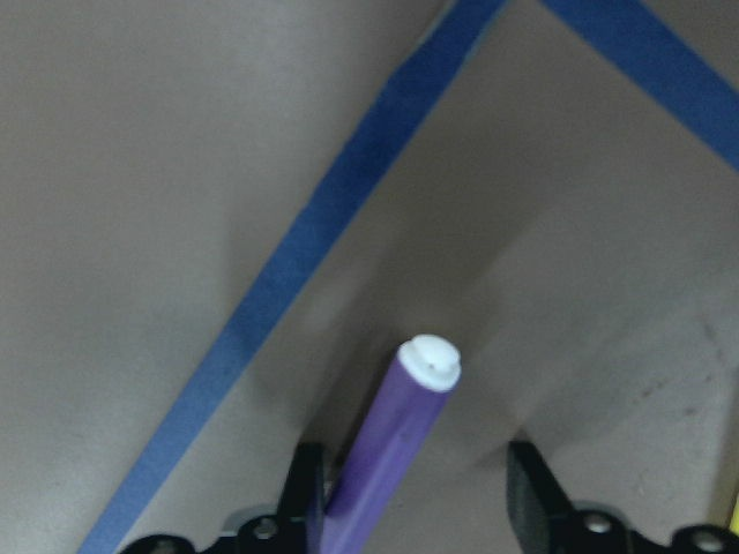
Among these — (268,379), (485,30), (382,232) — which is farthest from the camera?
(268,379)

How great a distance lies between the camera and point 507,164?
10.8 centimetres

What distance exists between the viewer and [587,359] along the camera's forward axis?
0.133m

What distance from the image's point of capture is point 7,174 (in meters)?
0.108

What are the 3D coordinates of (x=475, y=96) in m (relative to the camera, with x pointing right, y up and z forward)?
(0.019, 0.034, 0.101)

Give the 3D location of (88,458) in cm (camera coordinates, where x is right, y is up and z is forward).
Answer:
(-8.1, -5.1, 15.2)

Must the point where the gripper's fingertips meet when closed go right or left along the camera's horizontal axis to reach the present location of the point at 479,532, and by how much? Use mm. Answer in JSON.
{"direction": "right", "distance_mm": 21}

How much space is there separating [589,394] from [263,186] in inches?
3.83

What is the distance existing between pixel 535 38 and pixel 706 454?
12.6 cm

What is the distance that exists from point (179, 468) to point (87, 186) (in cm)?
8.5

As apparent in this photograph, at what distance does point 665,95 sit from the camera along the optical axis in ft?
0.330

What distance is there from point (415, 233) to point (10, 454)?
0.430 ft

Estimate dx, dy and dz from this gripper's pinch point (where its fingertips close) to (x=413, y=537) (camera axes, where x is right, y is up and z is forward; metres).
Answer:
(0.001, -0.025, 0.010)

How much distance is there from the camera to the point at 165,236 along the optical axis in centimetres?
11.6

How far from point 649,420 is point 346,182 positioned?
0.105 m

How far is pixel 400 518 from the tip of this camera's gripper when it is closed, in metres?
0.018

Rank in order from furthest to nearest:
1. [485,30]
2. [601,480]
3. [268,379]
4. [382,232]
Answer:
[601,480] > [268,379] > [382,232] > [485,30]

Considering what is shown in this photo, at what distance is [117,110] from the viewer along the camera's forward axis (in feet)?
0.334

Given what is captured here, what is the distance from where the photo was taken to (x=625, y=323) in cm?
12.8

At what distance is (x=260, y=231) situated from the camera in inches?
4.54

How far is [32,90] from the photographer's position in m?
0.100

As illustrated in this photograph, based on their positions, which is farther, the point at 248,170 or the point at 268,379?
the point at 268,379

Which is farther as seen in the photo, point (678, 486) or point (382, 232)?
point (678, 486)

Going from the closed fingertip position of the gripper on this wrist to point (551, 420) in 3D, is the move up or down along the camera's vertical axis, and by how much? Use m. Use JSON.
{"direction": "up", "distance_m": 0.019}

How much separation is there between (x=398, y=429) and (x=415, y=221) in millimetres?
51

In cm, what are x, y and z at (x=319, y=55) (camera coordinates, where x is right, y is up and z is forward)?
(-1.0, 4.0, 9.7)
